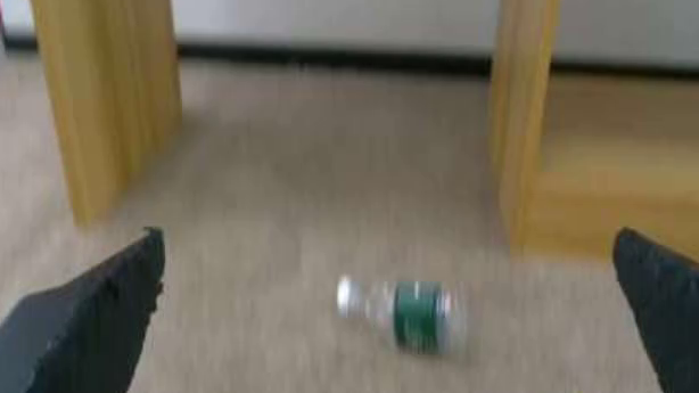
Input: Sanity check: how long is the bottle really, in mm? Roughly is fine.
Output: 159
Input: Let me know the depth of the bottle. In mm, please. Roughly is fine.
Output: 619
